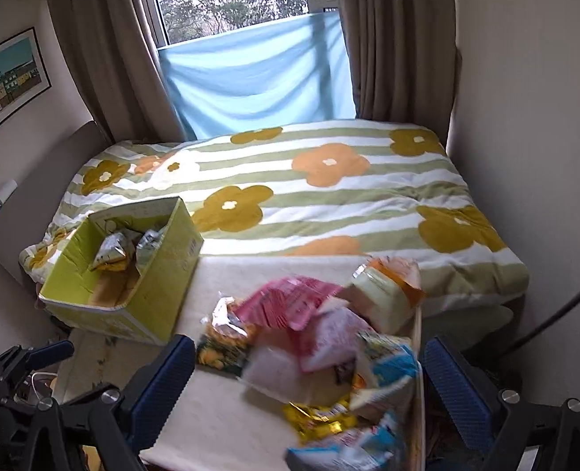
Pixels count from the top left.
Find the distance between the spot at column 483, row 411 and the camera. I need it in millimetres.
54
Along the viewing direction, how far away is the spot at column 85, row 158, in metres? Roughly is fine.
1.29
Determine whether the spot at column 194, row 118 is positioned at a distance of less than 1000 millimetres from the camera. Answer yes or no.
No
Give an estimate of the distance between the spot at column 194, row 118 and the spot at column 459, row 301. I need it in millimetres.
1740
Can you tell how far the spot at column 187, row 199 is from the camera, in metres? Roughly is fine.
1.03
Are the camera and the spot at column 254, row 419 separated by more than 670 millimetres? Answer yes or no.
No
